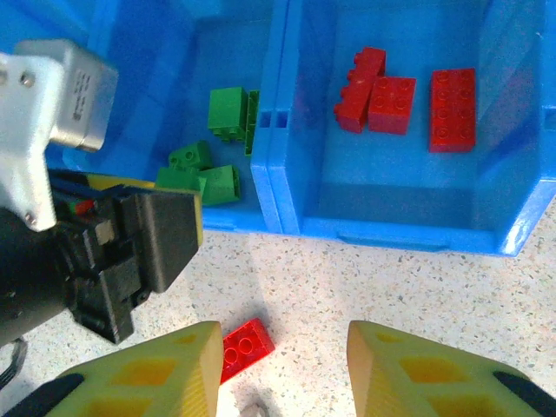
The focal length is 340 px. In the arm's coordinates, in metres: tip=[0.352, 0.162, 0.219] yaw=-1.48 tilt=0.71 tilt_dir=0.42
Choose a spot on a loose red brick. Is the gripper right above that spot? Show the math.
Loose red brick: at (246, 347)
Spot straight below the gripper: (349, 301)
Error right in the image ≈ -0.085 m
Error up in the image ≈ -0.037 m
Image right, in the arm's axes = (cos(yaw), sin(yaw)) = (cos(-1.48), sin(-1.48)) = (0.091, -0.996)
Image up, in the arm's axes = (-sin(yaw), cos(yaw)) = (0.996, 0.091)
Move = error right × image right + error up × image up = -0.085 × (0.091, -0.996) + (-0.037) × (0.996, 0.091) = (-0.045, 0.081) m
Goal = tip + move = (0.352, 0.162) + (-0.045, 0.081) = (0.307, 0.243) m
Distance to move = √((-0.045)² + 0.081²) = 0.093 m
Lined up (within 0.02 m)? 0.093 ≥ 0.02, so no
